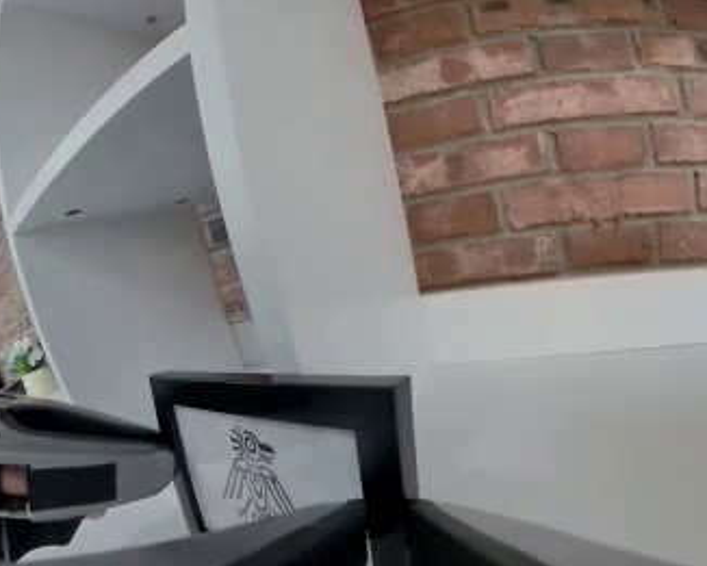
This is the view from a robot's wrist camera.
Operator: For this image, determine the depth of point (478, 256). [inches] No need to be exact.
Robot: 15 in or so.
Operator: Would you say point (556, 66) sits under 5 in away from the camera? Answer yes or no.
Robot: no
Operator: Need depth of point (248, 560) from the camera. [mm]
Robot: I'd estimate 56 mm.
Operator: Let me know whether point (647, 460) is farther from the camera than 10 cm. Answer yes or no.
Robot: yes
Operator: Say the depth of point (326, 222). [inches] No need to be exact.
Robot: The depth is 7 in.
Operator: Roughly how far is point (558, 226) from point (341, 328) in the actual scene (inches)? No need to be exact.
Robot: Straight line: 13 in.
